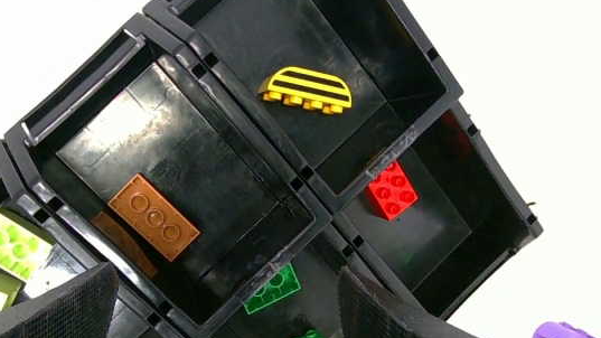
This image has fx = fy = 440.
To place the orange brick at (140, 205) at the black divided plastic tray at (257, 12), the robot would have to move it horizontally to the right in the image.
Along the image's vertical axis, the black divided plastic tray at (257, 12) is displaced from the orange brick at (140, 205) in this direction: up.
